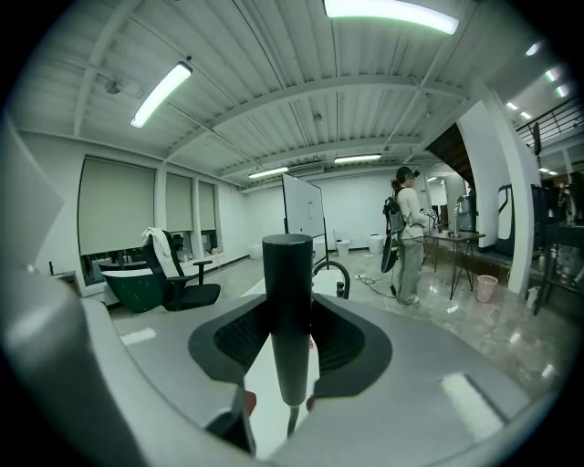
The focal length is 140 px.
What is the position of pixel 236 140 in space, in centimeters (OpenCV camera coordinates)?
(-116.0, -182.1, 247.0)

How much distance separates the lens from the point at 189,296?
1105 millimetres

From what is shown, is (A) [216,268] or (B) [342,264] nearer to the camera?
(B) [342,264]

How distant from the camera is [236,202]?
473.6 cm

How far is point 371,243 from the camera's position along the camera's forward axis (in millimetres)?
3715

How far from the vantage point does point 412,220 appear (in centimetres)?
120.8

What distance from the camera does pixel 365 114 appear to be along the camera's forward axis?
1890mm

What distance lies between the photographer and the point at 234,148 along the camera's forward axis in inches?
97.20

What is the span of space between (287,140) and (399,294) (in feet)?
11.042

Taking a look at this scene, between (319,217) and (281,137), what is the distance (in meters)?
1.869

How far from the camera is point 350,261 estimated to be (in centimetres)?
332.7

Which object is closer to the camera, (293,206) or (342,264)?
(293,206)

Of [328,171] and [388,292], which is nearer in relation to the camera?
[388,292]

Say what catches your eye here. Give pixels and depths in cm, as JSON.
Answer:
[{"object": "standing person", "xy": [403, 233], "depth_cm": 126.9}]

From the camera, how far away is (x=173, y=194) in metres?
2.677

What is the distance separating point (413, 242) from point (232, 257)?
4.624 m

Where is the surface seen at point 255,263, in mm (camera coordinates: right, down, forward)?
(-1186, 1080, 4187)

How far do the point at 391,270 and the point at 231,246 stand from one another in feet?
14.614
